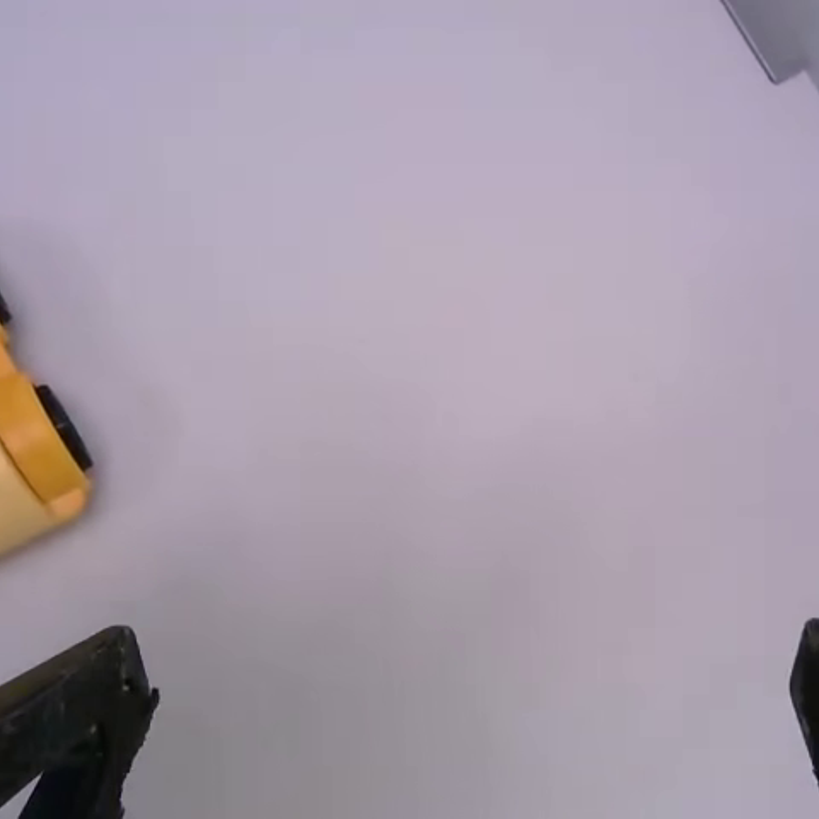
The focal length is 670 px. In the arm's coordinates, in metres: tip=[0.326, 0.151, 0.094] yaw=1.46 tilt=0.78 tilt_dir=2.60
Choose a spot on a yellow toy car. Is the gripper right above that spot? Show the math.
Yellow toy car: pixel (4, 456)
Going straight down, the gripper lands at: (317, 617)
Gap right in the picture ≈ -0.083 m
Gap up in the picture ≈ 0.040 m
Picture right, in the arm's axes = (cos(yaw), sin(yaw)) = (cos(1.46), sin(1.46)) = (0.111, 0.994)
Picture up, in the arm's axes = (-sin(yaw), cos(yaw)) = (-0.994, 0.111)
Move = gap right × picture right + gap up × picture up = -0.083 × (0.111, 0.994) + 0.040 × (-0.994, 0.111) = (-0.049, -0.078) m
Goal = tip + move = (0.326, 0.151) + (-0.049, -0.078) = (0.277, 0.073) m
Length of the move = √((-0.049)² + (-0.078)²) = 0.092 m
Lined up (within 0.02 m)? 0.092 ≥ 0.02, so no
